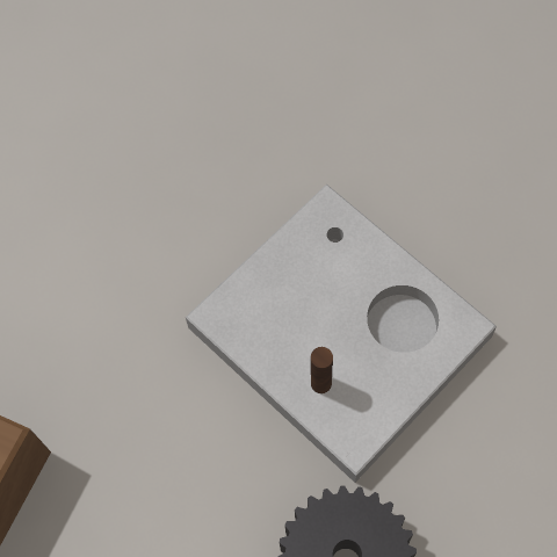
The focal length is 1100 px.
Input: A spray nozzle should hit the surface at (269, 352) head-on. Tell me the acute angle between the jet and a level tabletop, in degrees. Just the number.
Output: 90
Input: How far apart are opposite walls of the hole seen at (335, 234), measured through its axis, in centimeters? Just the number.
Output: 0.5
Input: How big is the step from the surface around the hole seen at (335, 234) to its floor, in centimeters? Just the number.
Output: 0.8
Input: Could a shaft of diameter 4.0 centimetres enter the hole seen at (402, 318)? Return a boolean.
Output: false
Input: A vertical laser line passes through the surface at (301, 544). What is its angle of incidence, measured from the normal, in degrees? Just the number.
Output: 0
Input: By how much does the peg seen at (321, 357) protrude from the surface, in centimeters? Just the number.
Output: 2.3
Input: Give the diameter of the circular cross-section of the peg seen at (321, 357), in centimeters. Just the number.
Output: 0.6
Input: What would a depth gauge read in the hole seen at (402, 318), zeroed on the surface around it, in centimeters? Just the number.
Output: 0.7
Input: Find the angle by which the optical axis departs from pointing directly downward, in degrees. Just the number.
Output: 23
